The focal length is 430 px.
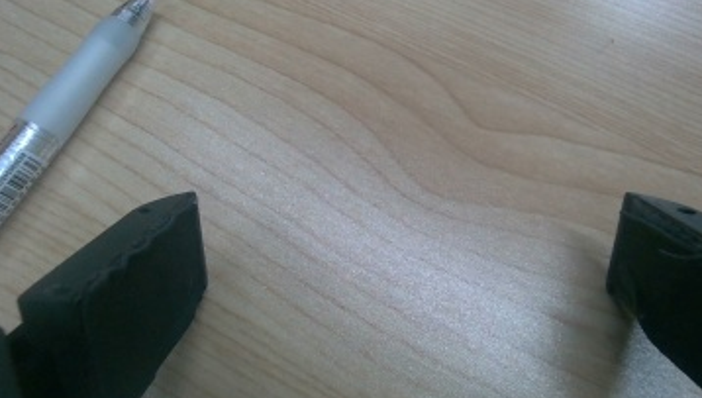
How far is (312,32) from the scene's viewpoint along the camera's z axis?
132mm

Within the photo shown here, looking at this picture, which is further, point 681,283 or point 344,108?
point 344,108

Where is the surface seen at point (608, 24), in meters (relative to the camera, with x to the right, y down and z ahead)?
(0.082, -0.055, 0.129)

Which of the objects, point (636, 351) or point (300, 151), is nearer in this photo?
point (636, 351)

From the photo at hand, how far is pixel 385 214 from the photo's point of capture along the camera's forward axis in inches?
4.17

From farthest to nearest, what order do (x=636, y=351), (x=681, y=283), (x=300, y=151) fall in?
(x=300, y=151) → (x=636, y=351) → (x=681, y=283)

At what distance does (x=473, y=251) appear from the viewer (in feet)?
0.332

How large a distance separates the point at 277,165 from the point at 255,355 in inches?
1.84

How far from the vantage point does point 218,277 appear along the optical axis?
0.332 feet

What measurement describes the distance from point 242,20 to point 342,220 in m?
0.076

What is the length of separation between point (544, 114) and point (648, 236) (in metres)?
0.054

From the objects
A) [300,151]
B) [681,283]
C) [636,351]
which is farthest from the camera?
[300,151]

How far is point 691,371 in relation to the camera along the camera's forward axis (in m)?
0.067

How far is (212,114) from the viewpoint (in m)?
0.121

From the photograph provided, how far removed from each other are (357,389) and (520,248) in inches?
1.94

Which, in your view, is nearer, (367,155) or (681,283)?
(681,283)

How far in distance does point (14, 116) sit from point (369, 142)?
0.101 meters

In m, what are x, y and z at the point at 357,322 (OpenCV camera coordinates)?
(0.002, 0.027, 0.096)

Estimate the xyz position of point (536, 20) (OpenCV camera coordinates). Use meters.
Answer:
(0.059, -0.057, 0.131)

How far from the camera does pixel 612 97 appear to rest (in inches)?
4.63

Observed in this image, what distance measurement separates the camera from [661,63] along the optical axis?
0.122 m

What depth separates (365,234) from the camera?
10.4 centimetres

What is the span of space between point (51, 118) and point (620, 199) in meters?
0.147
